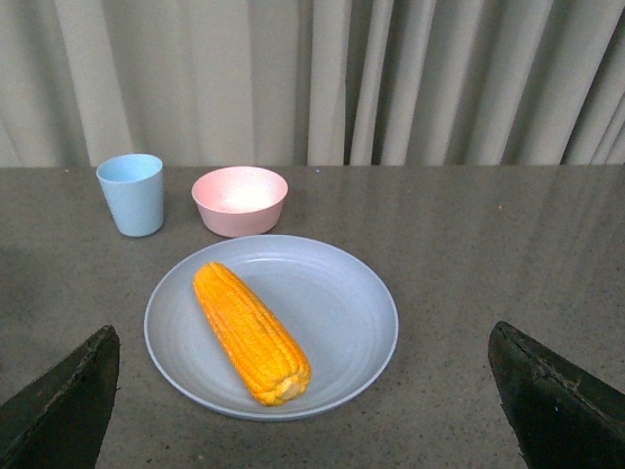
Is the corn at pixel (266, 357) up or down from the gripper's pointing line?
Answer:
down
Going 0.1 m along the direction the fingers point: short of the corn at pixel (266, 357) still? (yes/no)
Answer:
yes
